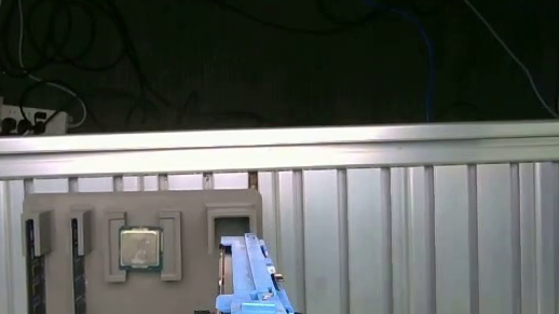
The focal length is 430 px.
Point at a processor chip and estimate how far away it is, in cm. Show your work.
Position in the image: (139, 243)
Opposite edges: (120, 248), (161, 248)
Span in pixels = 161 - 120 = 41 px
Actual span ≈ 3.5 cm
Distance = focal length × actual span / span in pixels = 430 × 3.5 / 41 = 36.7 cm
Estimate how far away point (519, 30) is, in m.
1.237
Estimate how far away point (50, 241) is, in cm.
36.6
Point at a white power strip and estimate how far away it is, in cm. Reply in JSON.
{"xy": [3, 117], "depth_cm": 117.3}
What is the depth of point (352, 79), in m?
1.222
